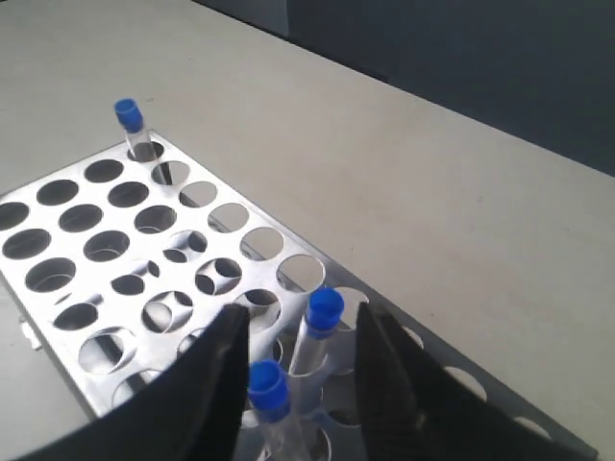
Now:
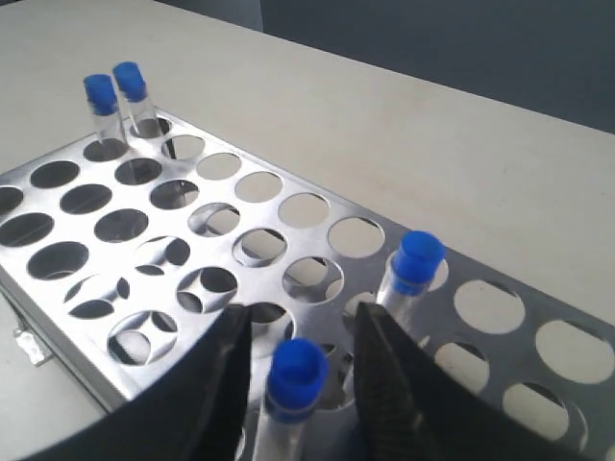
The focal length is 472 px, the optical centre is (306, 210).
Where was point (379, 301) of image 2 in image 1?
[298, 340]
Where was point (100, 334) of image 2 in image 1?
[75, 345]
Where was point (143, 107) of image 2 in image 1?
[139, 134]
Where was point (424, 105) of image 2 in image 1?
[418, 126]
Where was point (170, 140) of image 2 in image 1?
[163, 164]
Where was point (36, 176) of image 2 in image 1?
[42, 192]
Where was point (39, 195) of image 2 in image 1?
[43, 211]
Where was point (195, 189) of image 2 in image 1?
[174, 215]
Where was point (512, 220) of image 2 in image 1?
[478, 251]
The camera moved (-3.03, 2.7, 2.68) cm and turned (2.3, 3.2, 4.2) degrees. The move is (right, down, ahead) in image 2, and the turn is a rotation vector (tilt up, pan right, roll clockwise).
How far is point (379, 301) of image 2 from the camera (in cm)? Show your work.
Same point in image 1: (298, 340)
Lens distortion: small
Without the rotation = (298, 340) rotated by (-2.3, -3.2, -4.2) degrees = (282, 362)
Disparity in x = 282 - 379 = -97 px
Pixels from centre = 282 - 306 = -24 px
Depth = (focal length × move right - pixels from centre × move ahead) / disparity = (472 × (-3.03) - (-24) × 2.68) / (-97) = (-1430.16 - (-64.32)) / (-97) = -1365.84 / (-97) = 14.1 cm
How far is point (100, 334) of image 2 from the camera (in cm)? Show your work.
Same point in image 1: (75, 345)
Lens distortion: small
Without the rotation = (75, 345) rotated by (-2.3, -3.2, -4.2) degrees = (50, 388)
Disparity in y = 388 - 334 = 54 px
Pixels from centre = 388 - 210 = 178 px
Depth = (focal length × move down - pixels from centre × move ahead) / disparity = (472 × 2.7 - 178 × 2.68) / 54 = (1274.4 - 477.04) / 54 = 797.36 / 54 = 14.8 cm
